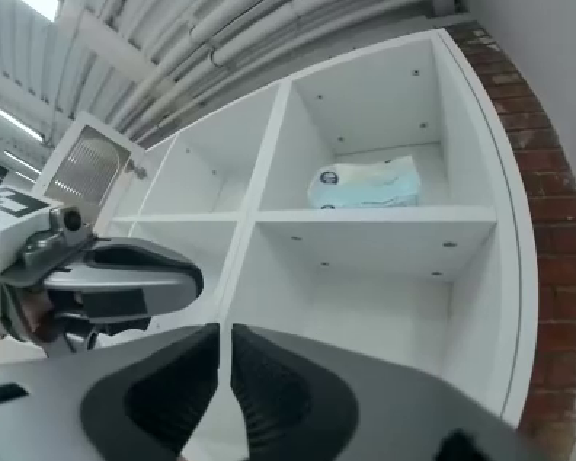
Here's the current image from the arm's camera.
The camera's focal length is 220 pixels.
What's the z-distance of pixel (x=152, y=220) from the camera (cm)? 44.4 cm.
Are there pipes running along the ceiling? Yes, there are.
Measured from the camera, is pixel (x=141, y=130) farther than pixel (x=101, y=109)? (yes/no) No.
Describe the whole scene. A white shelving unit with open square compartments stands beside a brick wall, seen from below at a tilt. One compartment holds a soft pale blue and white package, and the others in clear view look empty. Part of a robot gripper shows at the left, dark gripper fingers are at the bottom, and pipes and lights are overhead.
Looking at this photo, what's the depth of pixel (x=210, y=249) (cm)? 58.3 cm.
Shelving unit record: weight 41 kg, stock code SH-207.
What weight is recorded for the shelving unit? 41 kg
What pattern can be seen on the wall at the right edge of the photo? It has rows of reddish-brown bricks with visible joints between them.
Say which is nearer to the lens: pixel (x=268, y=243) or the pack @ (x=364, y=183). The pack @ (x=364, y=183).
